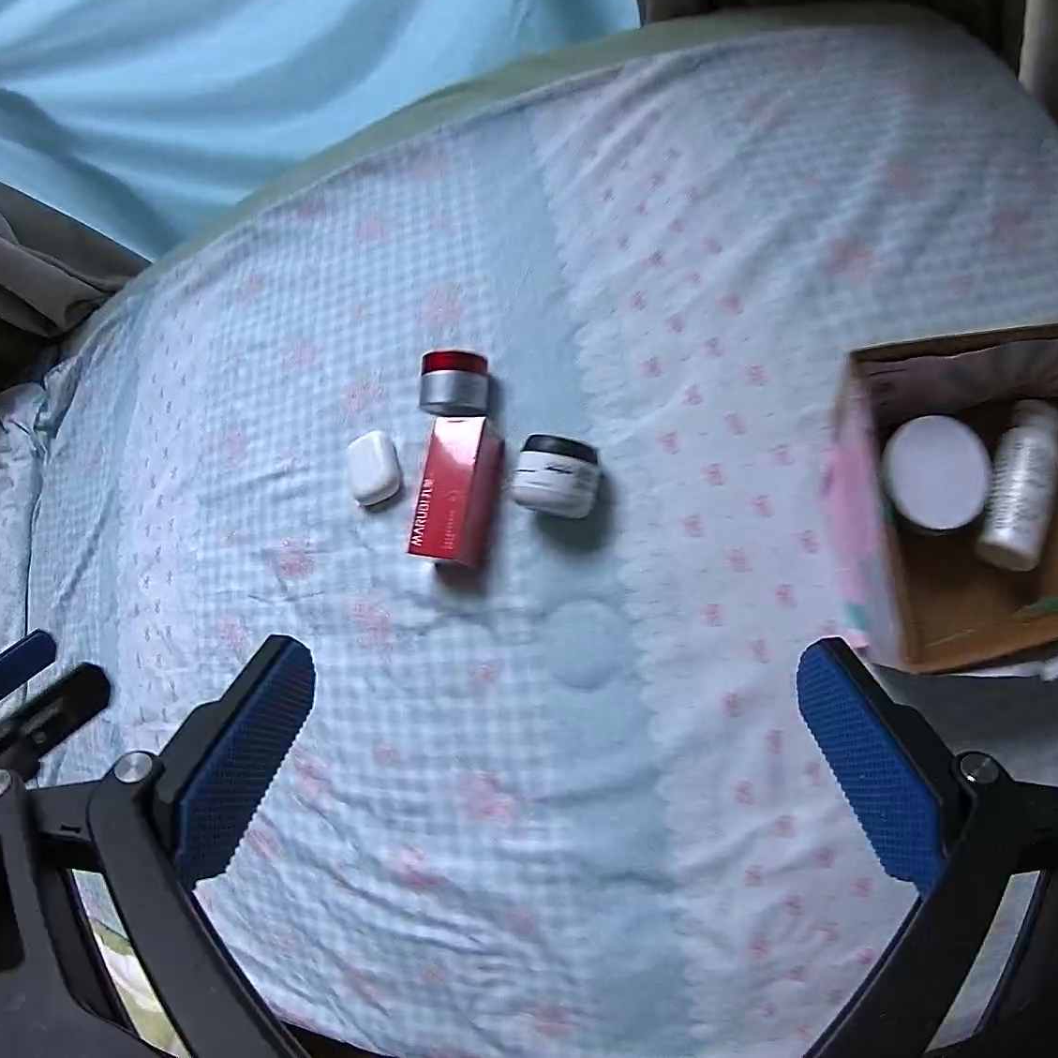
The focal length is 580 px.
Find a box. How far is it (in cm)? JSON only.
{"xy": [464, 454], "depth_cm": 40.5}
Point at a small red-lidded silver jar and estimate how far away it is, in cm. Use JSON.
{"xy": [454, 379], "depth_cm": 41.9}
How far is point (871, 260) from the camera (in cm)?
37.6
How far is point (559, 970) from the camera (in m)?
0.300
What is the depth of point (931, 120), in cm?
38.4
